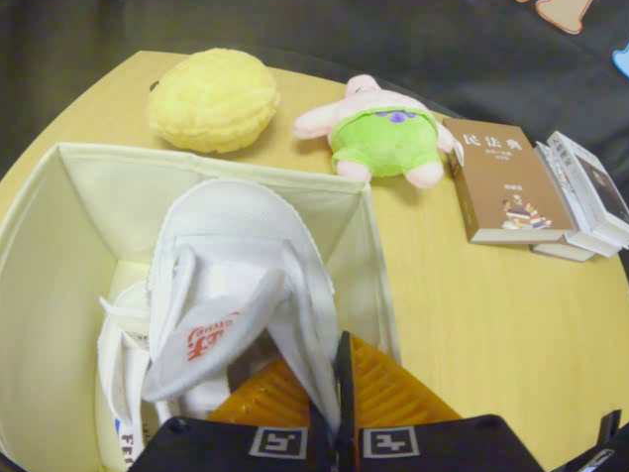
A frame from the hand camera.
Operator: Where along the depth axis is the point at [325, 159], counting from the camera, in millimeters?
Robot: It's about 436 mm away.
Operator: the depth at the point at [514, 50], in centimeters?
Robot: It's about 54.5 cm away.
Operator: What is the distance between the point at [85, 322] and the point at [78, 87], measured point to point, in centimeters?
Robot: 81.6 cm or so.
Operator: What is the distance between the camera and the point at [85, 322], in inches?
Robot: Looks like 8.2 in.
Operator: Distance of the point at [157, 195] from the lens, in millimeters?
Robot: It's 193 mm away.
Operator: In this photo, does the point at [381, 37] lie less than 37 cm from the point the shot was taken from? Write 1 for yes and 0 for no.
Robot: 0
